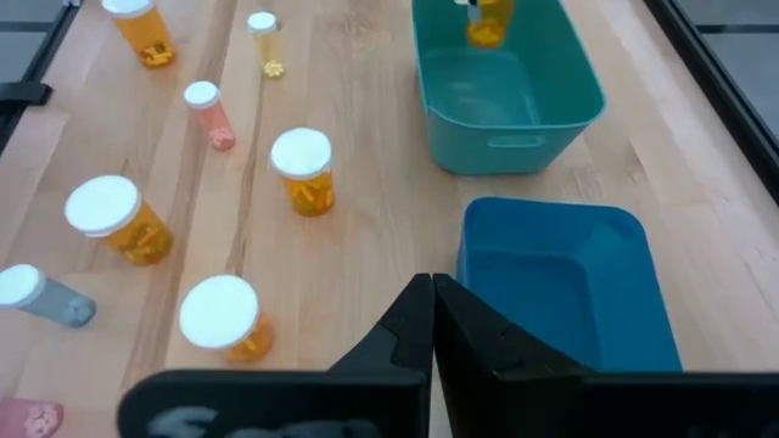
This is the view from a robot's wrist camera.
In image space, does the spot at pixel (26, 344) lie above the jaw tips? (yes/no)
No

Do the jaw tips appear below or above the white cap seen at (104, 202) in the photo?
Below

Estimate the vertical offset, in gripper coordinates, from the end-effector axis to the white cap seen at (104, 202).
1.0 inches down

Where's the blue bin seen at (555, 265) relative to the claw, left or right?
Right

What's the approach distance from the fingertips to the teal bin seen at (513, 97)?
13.5 inches

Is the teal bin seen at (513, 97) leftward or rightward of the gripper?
Right

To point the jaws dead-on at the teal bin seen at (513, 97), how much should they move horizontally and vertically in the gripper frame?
4.7 inches right, then 1.2 inches up

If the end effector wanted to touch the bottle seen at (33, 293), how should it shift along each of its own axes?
9.0 inches left, then 2.7 inches down, then 4.4 inches forward

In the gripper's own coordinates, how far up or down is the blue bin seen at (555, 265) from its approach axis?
3.7 inches down

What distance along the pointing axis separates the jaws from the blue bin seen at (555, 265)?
7.7 inches

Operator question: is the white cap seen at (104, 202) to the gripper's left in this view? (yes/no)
Yes

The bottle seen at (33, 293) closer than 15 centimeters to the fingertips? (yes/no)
No

